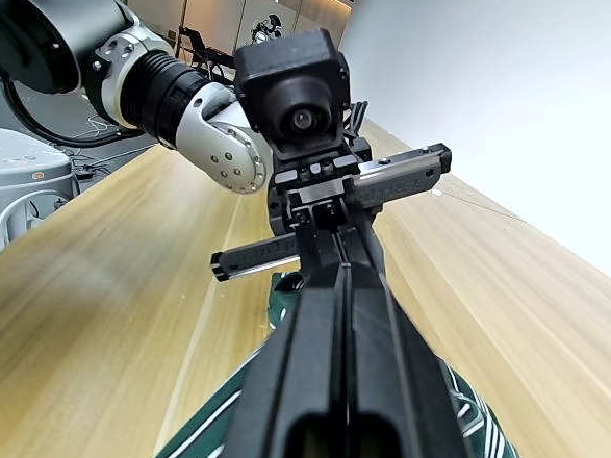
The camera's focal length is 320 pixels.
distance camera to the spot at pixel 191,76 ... 24 cm.
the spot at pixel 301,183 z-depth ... 17 cm.
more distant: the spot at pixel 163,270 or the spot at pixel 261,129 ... The spot at pixel 163,270.
